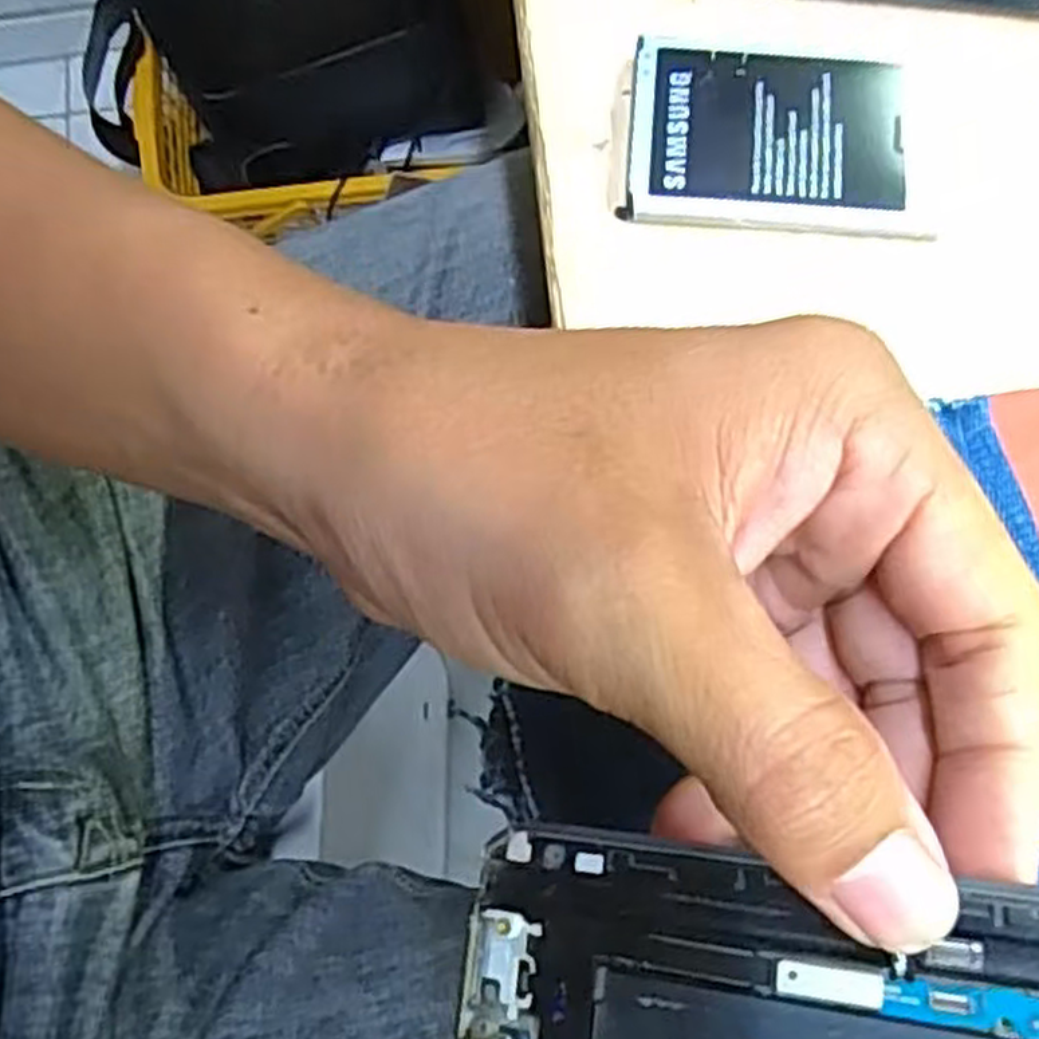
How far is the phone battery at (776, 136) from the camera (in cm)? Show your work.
Edges: (619, 144), (933, 162)
Physical size ~ 7.8 cm
Apparent size = sqrt((933 - 619)**2 + (162 - 144)**2) = 315 px
Focal length ~ 1010 px
Distance from the camera = focal length * physical size / apparent size = 1010 * 7.8 / 315 = 25.0 cm
